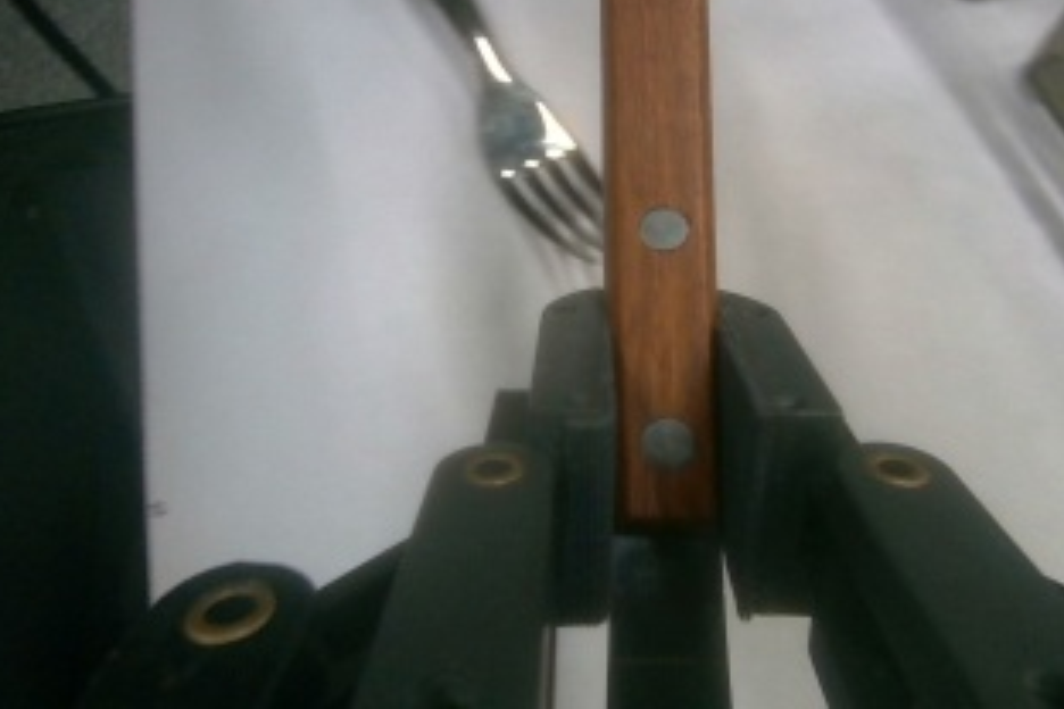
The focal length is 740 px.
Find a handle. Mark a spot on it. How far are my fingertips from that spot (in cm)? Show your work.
Where the fingertips would meet: pixel (647, 343), depth ≈ 11.2 cm
Handle: pixel (646, 127), depth ≈ 8.3 cm
Forward = object depth − fingertip depth = 8.3 − 11.2 = -2.9 cm
Right of the fingertips ≈ -0.2 cm
Down from the fingertips ≈ -2.6 cm
Distance = √(forward² + right² + down²) = √((-2.9)² + (-0.2)² + (-2.6)²) = 3.9 cm
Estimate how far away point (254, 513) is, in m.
0.146
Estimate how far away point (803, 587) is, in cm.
7.1
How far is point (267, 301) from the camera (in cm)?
16.7
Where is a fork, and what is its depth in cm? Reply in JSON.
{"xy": [547, 178], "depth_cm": 18.6}
